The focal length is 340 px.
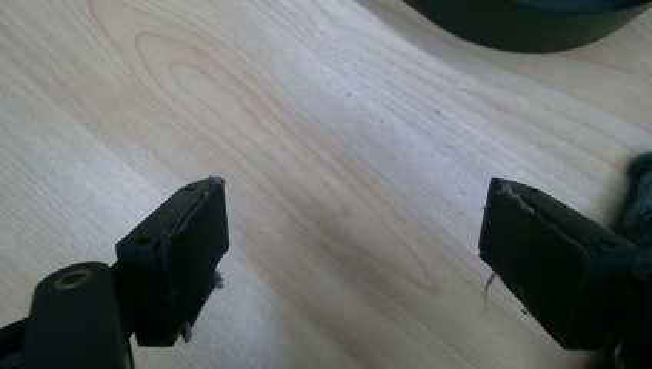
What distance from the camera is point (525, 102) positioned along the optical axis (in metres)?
0.149

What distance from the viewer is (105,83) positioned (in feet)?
0.486

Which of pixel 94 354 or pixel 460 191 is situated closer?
pixel 94 354

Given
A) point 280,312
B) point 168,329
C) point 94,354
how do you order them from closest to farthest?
1. point 94,354
2. point 168,329
3. point 280,312

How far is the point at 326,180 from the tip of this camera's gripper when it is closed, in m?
0.033

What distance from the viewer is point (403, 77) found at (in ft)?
0.491

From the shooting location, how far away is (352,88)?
149mm

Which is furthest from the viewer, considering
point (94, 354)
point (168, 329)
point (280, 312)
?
point (280, 312)

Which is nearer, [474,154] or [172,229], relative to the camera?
[172,229]

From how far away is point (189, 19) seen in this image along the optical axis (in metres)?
0.153

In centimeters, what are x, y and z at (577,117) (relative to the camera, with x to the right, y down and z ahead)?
(11.2, -3.0, 14.8)

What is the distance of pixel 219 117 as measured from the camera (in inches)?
5.76

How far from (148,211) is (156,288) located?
0.283 feet

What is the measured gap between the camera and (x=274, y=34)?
0.498 ft

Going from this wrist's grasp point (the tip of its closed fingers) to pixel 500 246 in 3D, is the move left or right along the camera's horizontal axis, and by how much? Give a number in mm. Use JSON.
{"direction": "right", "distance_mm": 37}

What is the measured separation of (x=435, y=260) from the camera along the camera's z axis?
0.139 metres

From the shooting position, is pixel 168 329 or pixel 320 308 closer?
pixel 168 329

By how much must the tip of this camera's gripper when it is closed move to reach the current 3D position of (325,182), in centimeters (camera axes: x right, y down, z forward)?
(-0.9, -0.7, 3.0)

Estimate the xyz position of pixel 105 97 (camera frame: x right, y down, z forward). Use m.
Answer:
(-0.098, -0.038, 0.147)

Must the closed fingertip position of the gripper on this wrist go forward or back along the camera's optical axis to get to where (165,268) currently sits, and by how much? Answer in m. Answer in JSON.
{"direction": "back", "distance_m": 0.048}

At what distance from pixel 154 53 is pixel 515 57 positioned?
0.539 feet

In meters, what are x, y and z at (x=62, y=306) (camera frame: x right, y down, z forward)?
(-0.044, 0.020, 0.055)

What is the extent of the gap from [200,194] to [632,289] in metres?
0.092

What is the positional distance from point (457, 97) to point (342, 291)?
0.322 feet

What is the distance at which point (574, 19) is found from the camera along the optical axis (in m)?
0.126

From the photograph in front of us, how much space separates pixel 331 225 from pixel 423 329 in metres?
0.056

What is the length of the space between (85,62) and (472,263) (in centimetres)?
19.1
